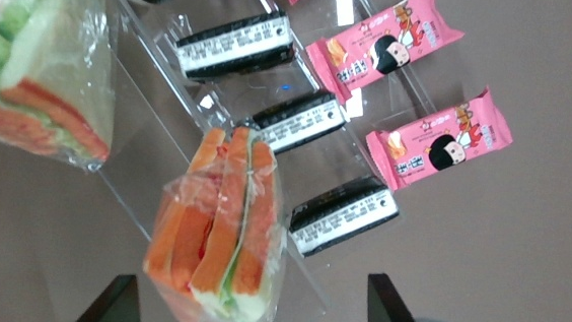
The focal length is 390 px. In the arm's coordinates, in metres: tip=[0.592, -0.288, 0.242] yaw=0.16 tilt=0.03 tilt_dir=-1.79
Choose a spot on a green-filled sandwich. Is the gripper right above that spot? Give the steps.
Green-filled sandwich: at (33, 33)
Spot straight below the gripper: (256, 278)
Gap right in the image ≈ -0.090 m
Gap up in the image ≈ 0.099 m
Image right, in the arm's axes = (cos(yaw), sin(yaw)) = (cos(0.16), sin(0.16)) = (0.987, 0.159)
Image up, in the arm's axes = (-sin(yaw), cos(yaw)) = (-0.159, 0.987)
Move = gap right × image right + gap up × image up = -0.090 × (0.987, 0.159) + 0.099 × (-0.159, 0.987) = (-0.105, 0.083) m
Target = tip + move = (0.592, -0.288) + (-0.105, 0.083) = (0.487, -0.205) m
Distance to move = √((-0.105)² + 0.083²) = 0.134 m
Lined up (within 0.02 m)? 0.134 ≥ 0.02, so no
